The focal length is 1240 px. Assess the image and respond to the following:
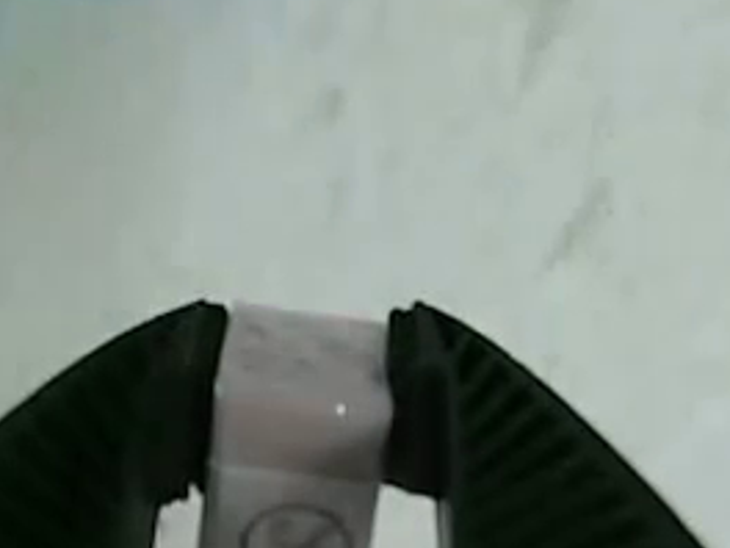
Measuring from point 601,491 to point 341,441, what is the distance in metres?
0.032

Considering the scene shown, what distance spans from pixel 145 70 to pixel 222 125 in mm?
24

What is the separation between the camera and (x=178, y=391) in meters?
0.126

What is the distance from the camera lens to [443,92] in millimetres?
297

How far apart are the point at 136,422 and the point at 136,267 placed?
0.588 feet

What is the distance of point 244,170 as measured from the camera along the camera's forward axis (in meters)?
0.296

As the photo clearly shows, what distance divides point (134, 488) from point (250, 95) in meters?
0.196

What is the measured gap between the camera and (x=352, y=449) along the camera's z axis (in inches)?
5.11

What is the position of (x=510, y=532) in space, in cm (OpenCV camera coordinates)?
(1.2, 2.1, 10.2)

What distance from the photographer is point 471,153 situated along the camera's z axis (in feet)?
0.971

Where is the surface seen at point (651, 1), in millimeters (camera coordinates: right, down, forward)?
(69, -66, 299)

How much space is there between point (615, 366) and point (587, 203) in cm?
3.8

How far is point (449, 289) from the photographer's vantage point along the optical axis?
0.959 ft

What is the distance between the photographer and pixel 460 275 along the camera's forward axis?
0.293 meters

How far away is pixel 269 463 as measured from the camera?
0.130 m

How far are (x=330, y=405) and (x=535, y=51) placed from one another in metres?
0.188

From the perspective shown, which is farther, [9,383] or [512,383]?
[9,383]

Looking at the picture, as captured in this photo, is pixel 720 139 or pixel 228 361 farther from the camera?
pixel 720 139

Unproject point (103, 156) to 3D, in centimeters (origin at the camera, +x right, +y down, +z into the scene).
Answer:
(-6.3, -2.8, 29.7)

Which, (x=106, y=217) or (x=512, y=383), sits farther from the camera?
(x=106, y=217)

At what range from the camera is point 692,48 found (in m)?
0.297
